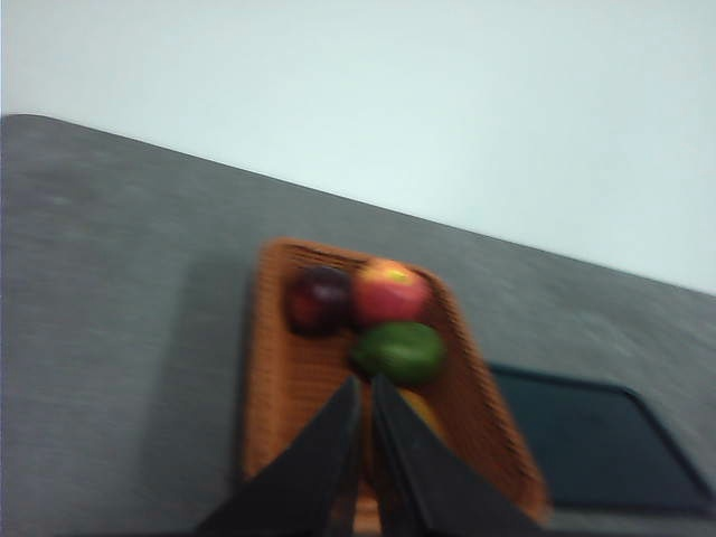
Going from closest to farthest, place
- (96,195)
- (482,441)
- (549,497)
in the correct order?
1. (482,441)
2. (549,497)
3. (96,195)

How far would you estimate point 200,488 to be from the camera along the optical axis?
31.7 cm

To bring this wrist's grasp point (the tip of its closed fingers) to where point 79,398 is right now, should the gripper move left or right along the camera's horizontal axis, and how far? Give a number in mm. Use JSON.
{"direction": "left", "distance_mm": 191}

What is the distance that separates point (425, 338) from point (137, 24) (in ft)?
1.72

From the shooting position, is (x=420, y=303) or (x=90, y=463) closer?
(x=90, y=463)

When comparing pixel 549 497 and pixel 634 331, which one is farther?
pixel 634 331

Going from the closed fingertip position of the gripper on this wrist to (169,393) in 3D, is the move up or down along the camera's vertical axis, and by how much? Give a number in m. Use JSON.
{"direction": "down", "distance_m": 0.060}

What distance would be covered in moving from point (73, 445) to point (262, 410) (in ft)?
0.38

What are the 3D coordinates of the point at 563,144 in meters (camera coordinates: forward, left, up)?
(0.805, -0.310, 0.196)

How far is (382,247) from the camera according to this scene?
69.6 cm

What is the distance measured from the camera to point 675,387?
0.65m

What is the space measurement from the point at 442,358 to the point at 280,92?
44.5 centimetres

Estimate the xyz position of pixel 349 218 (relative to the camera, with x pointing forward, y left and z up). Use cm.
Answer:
(73.7, 2.5, 7.3)

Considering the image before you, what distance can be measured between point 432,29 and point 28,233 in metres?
0.53

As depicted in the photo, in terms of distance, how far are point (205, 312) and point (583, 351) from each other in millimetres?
463

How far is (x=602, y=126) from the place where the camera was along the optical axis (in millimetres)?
798

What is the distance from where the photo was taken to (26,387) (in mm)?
332

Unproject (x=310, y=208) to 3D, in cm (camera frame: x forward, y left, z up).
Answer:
(72.0, 8.0, 8.6)

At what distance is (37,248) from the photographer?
0.45 metres

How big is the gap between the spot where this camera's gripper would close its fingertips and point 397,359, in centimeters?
29.7

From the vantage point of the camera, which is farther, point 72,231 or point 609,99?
point 609,99

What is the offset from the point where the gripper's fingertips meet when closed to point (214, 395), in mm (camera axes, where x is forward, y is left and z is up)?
(257, 115, -65)

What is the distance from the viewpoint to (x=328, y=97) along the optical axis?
70.8 centimetres

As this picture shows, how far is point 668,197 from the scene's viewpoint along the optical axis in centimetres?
89.5

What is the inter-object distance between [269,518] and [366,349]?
0.35 m

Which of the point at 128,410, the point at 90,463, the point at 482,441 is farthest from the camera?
the point at 482,441

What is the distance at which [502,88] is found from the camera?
74.0cm
